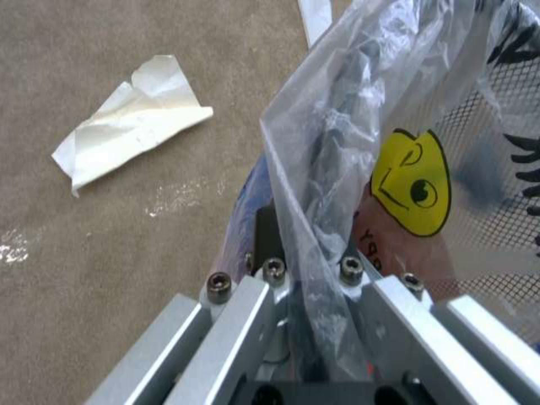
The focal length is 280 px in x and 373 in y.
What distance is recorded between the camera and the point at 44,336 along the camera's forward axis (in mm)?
366

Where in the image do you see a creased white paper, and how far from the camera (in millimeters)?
(132, 121), 467 millimeters

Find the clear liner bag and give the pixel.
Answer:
[348, 113]

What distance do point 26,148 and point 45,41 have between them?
0.607 feet

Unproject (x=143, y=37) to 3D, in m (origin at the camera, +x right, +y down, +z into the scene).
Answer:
(-0.271, -0.264, 0.588)

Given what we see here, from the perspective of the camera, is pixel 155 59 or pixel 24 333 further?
pixel 155 59

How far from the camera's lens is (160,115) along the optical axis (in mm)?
489

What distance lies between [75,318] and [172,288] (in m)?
0.131

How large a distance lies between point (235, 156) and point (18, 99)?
1.241ft

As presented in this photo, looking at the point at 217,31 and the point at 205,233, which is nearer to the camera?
the point at 205,233

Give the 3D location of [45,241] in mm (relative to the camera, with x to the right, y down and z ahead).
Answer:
(-333, 44, 405)

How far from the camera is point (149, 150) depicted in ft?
1.640

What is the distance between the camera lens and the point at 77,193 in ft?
1.446

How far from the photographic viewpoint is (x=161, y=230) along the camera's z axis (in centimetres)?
45.6

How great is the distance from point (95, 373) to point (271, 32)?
64.8 cm

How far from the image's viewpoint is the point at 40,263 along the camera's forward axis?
39.3cm

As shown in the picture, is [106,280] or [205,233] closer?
[106,280]

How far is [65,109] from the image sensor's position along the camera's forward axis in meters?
0.486

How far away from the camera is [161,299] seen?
42.1 centimetres
